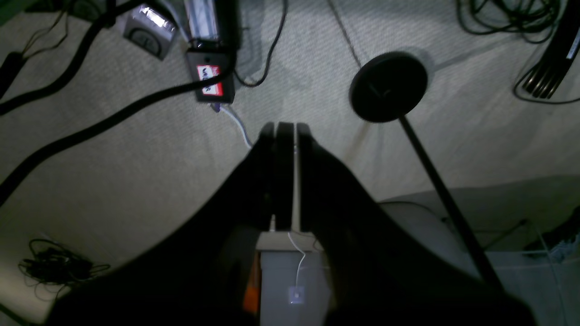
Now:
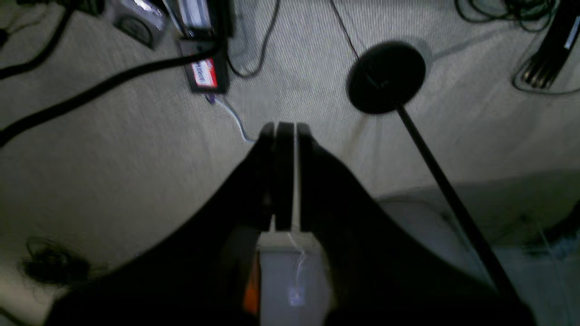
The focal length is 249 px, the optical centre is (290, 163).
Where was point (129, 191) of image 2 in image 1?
[133, 194]
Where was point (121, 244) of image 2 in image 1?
[124, 246]
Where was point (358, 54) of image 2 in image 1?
[361, 64]
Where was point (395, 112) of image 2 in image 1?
[397, 121]
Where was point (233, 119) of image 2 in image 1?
[237, 126]
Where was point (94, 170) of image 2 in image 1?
[98, 175]
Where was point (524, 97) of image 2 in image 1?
[525, 105]
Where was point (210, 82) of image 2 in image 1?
[216, 92]
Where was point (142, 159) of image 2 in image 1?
[147, 164]
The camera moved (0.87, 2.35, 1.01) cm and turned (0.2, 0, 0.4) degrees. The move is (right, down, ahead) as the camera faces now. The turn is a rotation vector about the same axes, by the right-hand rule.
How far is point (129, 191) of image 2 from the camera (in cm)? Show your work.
Same point in image 1: (133, 194)
Lens distortion: small
Without the rotation = (133, 194) rotated by (-0.2, 0, -0.4) degrees = (133, 196)
Parallax in y = 196 - 191 = 5 px, too small to triangulate
Depth ≈ 96.1 cm
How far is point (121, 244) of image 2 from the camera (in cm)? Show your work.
Same point in image 1: (124, 246)
Lens distortion: small
Without the rotation = (124, 246) rotated by (-0.2, 0, -0.4) degrees = (124, 248)
Parallax in y = 248 - 244 = 4 px, too small to triangulate
Depth ≈ 122.6 cm
